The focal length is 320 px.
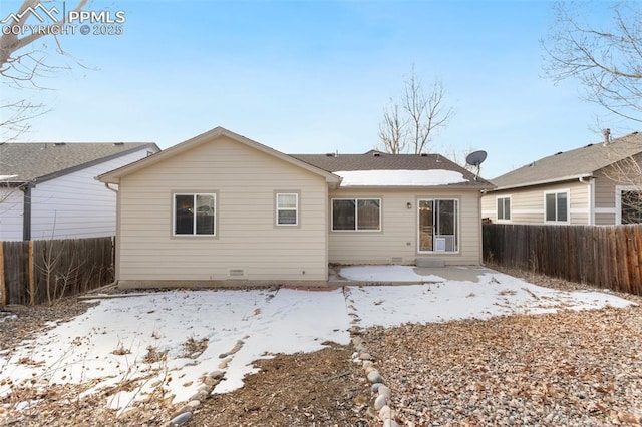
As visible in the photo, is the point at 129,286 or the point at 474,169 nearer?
the point at 129,286

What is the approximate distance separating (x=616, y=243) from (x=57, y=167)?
17059 mm

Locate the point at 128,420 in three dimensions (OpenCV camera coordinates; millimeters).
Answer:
(-1782, 1921, 2939)

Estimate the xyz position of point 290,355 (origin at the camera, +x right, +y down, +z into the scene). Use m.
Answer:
(-0.43, 1.99, 4.45)

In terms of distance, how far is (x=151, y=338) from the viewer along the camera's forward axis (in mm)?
5387

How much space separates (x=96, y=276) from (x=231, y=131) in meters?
5.78

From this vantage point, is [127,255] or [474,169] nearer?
[127,255]

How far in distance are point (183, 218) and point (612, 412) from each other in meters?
8.94

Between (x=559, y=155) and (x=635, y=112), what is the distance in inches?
401

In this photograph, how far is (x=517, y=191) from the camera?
15148 mm

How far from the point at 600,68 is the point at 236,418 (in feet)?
30.6

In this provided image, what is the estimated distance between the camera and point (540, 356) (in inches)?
160

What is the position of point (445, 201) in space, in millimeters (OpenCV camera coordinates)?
(4390, -406, 11141)

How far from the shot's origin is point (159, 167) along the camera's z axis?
875 cm

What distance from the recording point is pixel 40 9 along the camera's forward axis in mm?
4879

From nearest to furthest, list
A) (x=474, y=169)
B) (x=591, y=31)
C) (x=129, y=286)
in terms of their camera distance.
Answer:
(x=591, y=31), (x=129, y=286), (x=474, y=169)

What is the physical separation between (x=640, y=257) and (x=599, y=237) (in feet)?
3.29

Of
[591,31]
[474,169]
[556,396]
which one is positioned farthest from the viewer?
[474,169]

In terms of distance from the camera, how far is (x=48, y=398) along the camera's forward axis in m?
3.57

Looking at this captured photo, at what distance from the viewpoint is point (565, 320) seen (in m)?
5.80

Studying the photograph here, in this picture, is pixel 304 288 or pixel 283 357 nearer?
pixel 283 357

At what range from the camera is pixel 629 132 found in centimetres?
803

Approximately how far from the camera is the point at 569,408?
2850 mm
